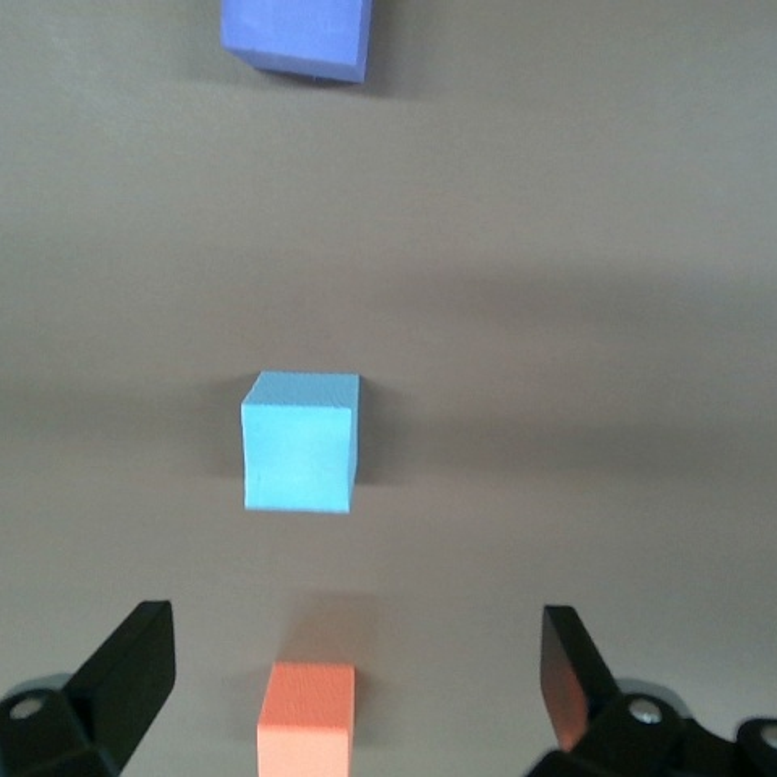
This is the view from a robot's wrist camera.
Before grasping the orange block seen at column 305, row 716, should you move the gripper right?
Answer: no
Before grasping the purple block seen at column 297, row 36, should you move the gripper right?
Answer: no
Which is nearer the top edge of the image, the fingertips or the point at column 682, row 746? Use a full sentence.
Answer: The fingertips are closer to the top edge than the point at column 682, row 746.
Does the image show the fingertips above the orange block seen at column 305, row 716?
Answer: Yes.
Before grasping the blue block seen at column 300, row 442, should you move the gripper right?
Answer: no
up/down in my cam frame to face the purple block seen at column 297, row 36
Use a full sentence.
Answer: For the jaws to point directly at the purple block seen at column 297, row 36, the camera frame direction is up.
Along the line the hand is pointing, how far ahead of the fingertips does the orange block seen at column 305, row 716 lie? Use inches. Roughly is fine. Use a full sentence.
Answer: The approach-axis offset between the TCP and the orange block seen at column 305, row 716 is 9 inches.
